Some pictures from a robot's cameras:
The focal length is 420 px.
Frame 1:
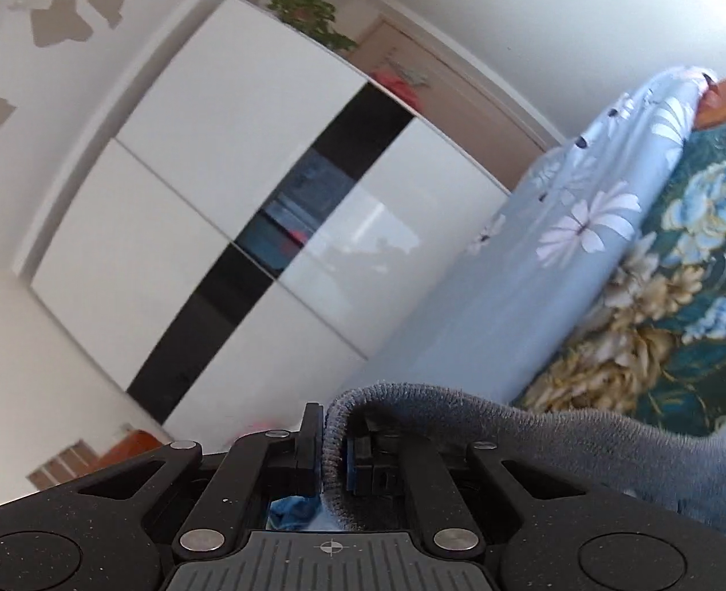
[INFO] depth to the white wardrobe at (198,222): 6.5 feet
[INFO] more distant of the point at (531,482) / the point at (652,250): the point at (652,250)
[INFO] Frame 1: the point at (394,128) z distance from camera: 6.2 feet
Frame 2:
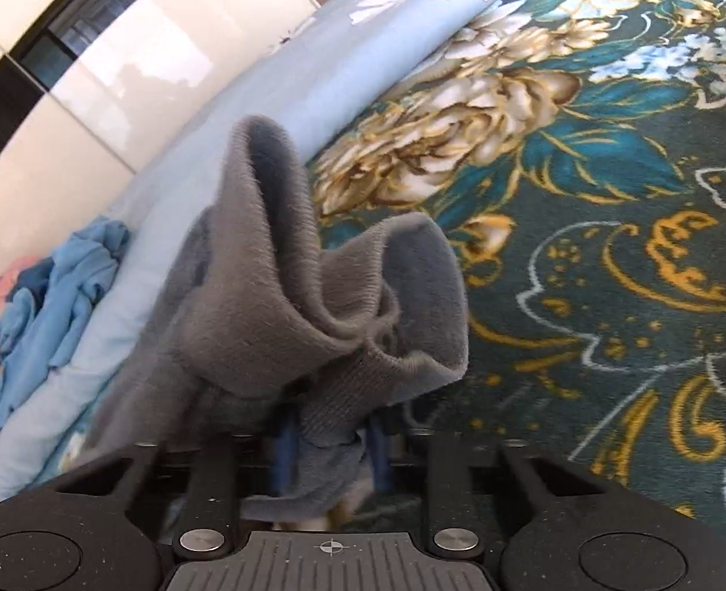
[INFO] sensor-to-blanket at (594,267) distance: 0.5 feet
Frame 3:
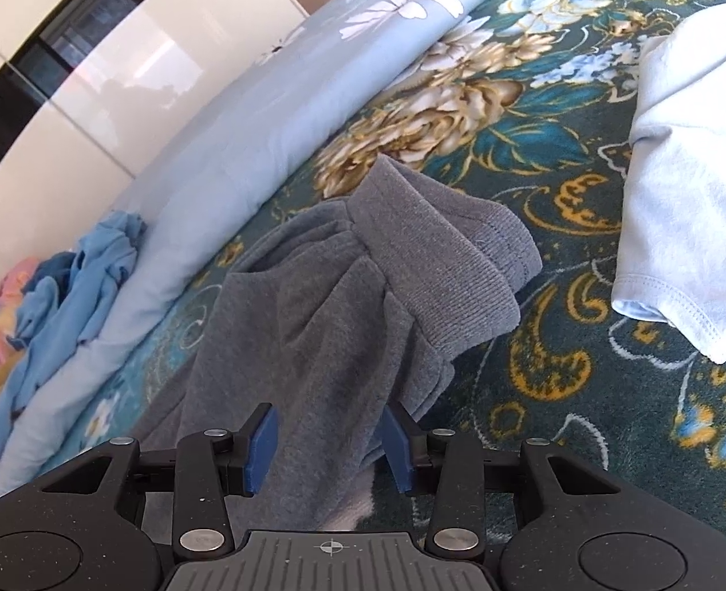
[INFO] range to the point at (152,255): 1.7 feet
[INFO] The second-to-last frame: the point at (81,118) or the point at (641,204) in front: the point at (641,204)
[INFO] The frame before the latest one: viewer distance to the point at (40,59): 9.5 feet
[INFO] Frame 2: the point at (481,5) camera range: 1.3 feet
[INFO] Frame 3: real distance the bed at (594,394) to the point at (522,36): 1.3 feet
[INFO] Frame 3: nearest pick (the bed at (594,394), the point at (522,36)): the bed at (594,394)
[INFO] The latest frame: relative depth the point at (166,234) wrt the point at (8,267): -3.0 feet
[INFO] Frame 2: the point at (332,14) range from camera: 3.0 feet
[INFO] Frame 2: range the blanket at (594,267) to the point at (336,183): 0.8 feet
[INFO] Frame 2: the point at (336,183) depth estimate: 1.2 feet
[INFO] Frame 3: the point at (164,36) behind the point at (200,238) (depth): 3.0 feet
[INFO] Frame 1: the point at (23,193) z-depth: 5.8 feet
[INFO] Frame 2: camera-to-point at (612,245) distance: 0.5 feet
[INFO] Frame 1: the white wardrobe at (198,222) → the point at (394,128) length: 3.4 feet
